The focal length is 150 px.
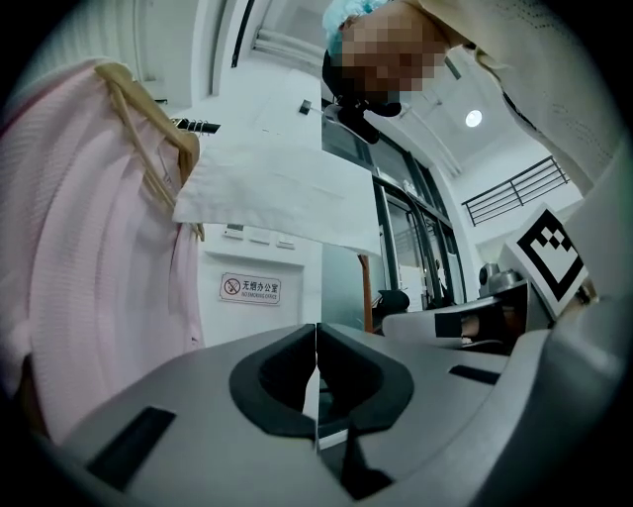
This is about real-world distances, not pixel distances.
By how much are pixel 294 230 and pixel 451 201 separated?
4.33 metres

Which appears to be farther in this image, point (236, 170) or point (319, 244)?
point (319, 244)

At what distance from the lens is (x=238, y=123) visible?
0.75m

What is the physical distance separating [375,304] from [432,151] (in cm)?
457.8

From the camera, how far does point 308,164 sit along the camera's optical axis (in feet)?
1.00

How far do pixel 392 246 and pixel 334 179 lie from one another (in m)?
1.33

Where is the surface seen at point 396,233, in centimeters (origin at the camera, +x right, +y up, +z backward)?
(99.6, 20.5, -169.3)

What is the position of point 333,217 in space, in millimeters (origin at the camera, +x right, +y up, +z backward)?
(37, 64, -287)

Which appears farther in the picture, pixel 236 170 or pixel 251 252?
pixel 251 252

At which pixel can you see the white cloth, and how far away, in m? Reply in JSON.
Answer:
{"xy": [277, 197], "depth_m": 0.252}

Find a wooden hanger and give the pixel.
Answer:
[148,108]

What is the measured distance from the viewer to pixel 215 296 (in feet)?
1.68

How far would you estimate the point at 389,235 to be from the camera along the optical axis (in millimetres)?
1474

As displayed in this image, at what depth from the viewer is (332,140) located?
1920 mm

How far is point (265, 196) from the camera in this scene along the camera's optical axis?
24.5 centimetres

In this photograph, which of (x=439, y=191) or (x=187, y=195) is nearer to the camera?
(x=187, y=195)

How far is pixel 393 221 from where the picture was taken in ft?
5.68

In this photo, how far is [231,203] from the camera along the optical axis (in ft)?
0.74

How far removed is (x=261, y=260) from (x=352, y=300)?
855 millimetres
